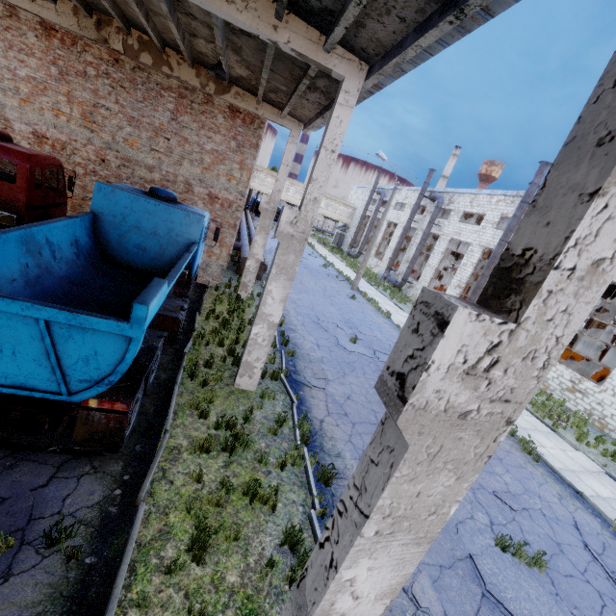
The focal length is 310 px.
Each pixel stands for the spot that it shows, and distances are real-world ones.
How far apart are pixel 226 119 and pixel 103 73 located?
445 cm

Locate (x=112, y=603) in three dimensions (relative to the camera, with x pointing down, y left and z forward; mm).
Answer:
(3446, 2280, 3586)

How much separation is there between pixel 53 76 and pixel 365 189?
46037mm

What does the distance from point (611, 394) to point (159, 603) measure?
807 inches

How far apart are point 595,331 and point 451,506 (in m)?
41.8

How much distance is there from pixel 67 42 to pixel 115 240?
8326 millimetres

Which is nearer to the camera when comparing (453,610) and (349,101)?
(453,610)

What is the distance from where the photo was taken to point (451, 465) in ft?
5.95

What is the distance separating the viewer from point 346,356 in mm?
12773

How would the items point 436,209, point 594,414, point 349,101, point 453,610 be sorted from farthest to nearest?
point 436,209 → point 594,414 → point 349,101 → point 453,610

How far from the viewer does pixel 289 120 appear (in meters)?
12.3

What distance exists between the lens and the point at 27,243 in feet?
18.6

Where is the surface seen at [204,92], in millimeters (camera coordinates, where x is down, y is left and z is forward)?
(-8425, 4052, 12062)

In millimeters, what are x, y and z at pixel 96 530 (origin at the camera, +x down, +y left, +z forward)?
(3117, 2955, 4309)

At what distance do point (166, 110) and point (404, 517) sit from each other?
14.9 meters

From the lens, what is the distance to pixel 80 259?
738 centimetres

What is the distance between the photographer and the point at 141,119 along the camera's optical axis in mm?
11984

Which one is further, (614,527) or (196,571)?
(614,527)

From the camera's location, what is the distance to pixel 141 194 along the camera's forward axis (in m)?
8.67

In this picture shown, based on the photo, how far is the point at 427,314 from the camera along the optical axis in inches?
61.9

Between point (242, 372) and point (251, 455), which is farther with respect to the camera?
point (242, 372)

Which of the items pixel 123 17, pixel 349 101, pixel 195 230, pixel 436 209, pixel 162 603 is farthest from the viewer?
pixel 436 209

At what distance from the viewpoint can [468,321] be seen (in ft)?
4.71
